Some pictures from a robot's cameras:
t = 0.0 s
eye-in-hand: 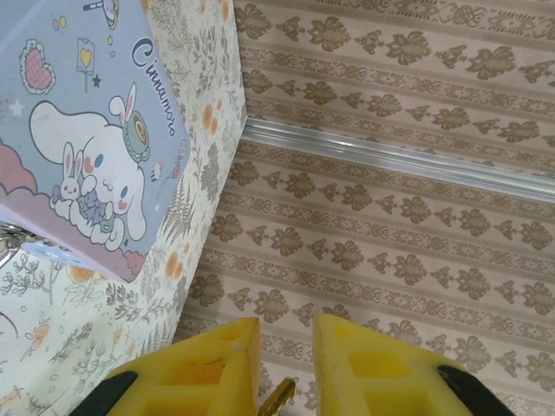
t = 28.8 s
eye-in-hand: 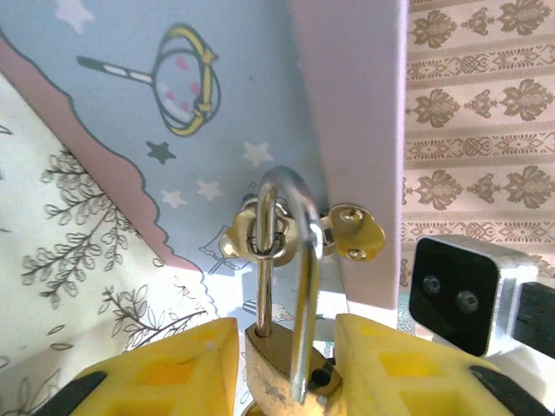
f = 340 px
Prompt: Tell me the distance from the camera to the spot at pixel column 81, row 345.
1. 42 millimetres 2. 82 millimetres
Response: 2

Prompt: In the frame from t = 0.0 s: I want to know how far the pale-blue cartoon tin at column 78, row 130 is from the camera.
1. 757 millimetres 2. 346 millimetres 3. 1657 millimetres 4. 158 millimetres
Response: 4

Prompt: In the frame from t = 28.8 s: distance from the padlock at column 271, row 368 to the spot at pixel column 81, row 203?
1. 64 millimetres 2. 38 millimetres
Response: 1

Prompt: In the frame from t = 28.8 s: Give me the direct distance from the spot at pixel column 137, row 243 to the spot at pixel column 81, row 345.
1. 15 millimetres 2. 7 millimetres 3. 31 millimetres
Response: 3

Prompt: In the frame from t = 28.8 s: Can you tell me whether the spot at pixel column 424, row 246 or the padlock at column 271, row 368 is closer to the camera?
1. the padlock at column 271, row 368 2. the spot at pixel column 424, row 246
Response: 1

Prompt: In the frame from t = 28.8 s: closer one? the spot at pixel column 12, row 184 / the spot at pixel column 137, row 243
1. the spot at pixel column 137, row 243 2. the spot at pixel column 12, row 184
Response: 2

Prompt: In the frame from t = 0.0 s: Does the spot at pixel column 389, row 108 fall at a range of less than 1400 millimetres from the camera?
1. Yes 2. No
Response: 1

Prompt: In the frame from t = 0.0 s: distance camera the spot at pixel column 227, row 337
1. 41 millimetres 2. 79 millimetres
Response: 2

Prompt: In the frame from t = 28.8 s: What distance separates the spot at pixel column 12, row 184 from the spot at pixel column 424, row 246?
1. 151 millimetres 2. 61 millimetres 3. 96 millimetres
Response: 1

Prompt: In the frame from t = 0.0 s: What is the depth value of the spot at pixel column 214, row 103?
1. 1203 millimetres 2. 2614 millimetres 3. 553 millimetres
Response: 3

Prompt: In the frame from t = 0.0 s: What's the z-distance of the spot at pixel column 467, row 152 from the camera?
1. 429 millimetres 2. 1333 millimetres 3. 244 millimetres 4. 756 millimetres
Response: 4

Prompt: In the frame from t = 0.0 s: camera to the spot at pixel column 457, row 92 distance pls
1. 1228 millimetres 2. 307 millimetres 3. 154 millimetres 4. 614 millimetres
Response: 4

